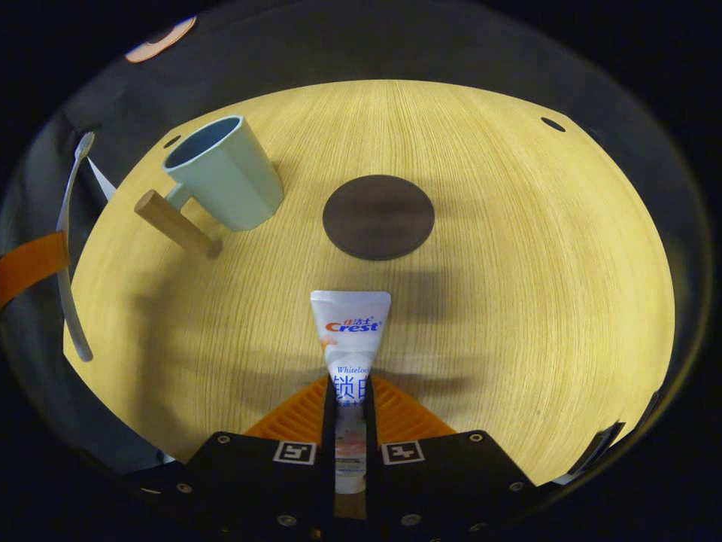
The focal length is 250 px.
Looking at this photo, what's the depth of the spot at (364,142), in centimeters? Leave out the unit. 25.3
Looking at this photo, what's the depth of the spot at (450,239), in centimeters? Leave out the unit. 19.0
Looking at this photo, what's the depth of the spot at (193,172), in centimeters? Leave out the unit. 12.9
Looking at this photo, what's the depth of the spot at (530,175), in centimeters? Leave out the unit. 21.5
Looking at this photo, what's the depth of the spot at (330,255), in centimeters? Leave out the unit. 19.3
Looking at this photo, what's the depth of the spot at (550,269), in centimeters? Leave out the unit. 17.0
